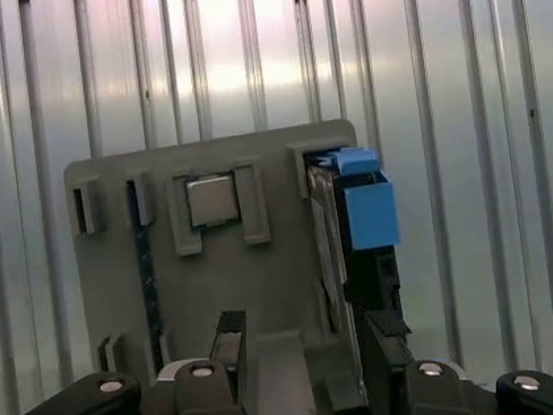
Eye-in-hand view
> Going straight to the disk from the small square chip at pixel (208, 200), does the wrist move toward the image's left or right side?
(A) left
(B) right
(B) right
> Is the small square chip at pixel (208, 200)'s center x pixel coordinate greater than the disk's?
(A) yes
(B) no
(B) no
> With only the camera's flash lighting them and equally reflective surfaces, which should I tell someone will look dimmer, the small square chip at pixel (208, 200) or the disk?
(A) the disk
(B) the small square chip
(B) the small square chip
